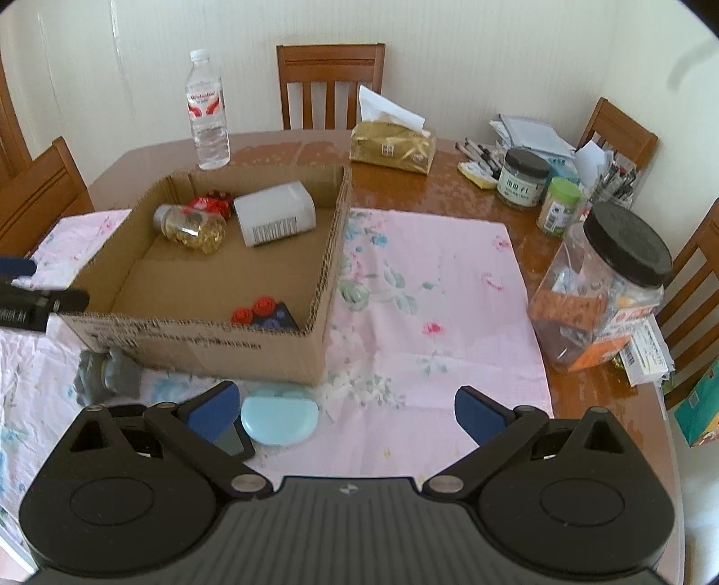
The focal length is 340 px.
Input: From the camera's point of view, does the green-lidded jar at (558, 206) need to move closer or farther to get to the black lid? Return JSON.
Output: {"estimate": "closer"}
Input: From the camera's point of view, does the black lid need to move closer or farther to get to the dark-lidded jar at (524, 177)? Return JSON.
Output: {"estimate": "farther"}
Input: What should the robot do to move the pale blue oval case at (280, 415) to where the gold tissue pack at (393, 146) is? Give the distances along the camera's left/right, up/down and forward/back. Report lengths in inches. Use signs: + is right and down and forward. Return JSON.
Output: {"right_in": 5, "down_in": -13, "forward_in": 9}
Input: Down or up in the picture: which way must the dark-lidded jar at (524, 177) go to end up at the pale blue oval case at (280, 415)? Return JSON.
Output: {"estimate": "down"}
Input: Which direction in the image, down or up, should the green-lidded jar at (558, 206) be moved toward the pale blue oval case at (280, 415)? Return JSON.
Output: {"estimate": "down"}
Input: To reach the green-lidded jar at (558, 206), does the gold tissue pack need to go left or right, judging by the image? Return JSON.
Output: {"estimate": "right"}
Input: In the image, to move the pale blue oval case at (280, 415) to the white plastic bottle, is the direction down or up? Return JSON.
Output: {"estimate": "up"}
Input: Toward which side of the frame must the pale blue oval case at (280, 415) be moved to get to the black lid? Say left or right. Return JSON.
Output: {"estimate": "right"}
